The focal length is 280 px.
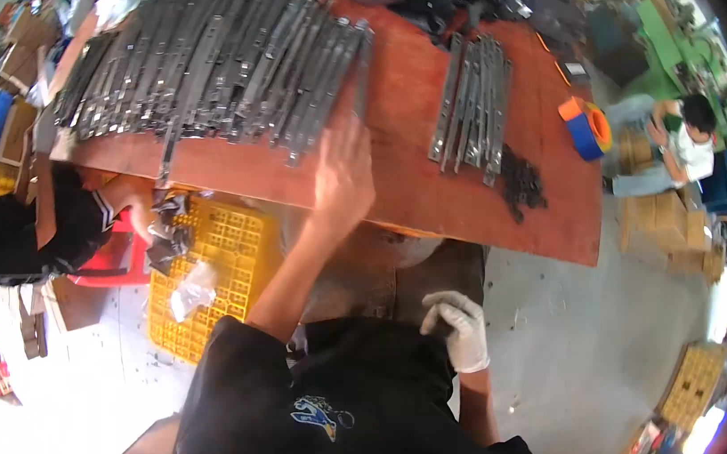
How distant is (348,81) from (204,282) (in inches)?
29.04

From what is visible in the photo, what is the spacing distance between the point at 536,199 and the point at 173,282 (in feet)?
3.48

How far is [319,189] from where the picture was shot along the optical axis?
39.1cm

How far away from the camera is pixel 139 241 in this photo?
2.908 feet

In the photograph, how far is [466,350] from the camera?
34.0cm

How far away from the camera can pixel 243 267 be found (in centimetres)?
77.8

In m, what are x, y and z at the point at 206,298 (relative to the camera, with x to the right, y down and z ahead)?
(-0.479, 0.223, 0.724)

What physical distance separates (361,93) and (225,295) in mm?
699

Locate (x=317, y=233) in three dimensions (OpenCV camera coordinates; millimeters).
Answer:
(-61, 9, 362)

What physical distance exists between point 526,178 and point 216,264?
0.86 m

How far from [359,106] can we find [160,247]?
2.453ft

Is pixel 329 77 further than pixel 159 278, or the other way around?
pixel 159 278

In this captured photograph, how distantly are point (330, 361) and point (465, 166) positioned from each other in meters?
0.41

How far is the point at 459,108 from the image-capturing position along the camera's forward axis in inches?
16.76

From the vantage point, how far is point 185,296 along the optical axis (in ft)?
2.30

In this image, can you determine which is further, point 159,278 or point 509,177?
point 159,278

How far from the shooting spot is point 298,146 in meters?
0.42

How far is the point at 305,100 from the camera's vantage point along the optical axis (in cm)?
41.4

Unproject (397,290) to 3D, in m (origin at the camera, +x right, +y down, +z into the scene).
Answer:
(0.072, 0.131, 0.561)

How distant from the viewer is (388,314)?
0.52 metres
